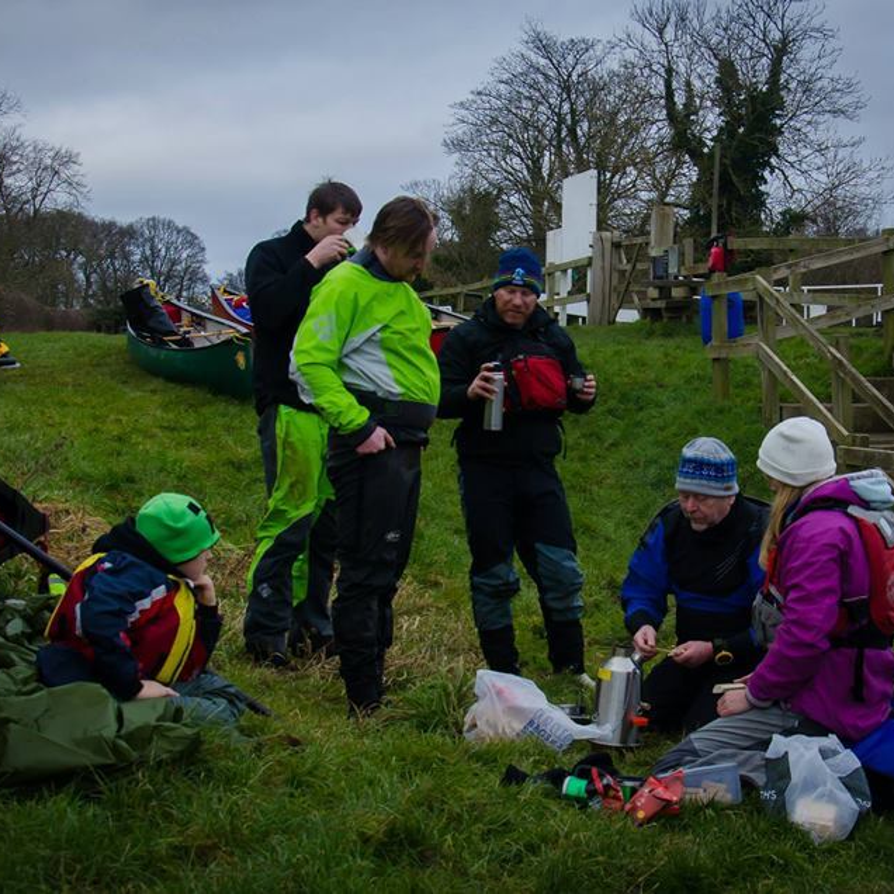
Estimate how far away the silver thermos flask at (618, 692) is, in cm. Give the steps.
Edge pixels: (619, 648), (615, 747)
Actual size ≈ 38.1 cm
Size in pixels = √((619 - 615)² + (747 - 648)²) = 99 px
Focal length ≈ 1190 px
Depth = focal length · actual size / size in pixels = 1190 · 38.1 / 99 = 458.0 cm
